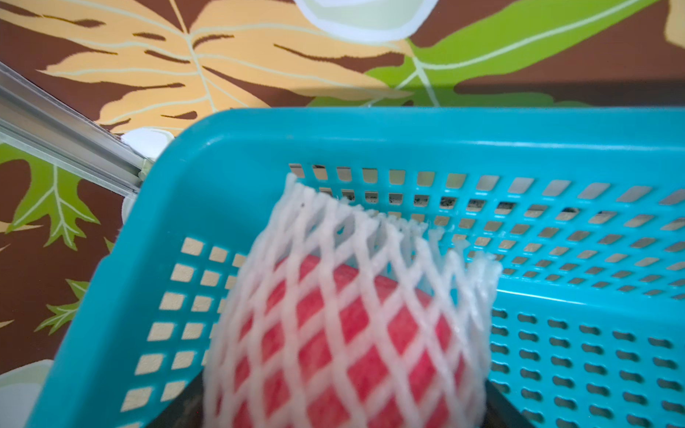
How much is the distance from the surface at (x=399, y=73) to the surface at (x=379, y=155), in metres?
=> around 0.073 m
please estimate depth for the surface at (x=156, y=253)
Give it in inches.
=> around 3.6 in
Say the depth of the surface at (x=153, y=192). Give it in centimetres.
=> around 9.5 cm
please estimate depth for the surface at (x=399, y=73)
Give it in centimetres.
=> around 13.7 cm
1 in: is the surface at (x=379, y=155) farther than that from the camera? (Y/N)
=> Y
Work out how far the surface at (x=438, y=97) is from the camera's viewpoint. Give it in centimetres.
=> around 14.7 cm
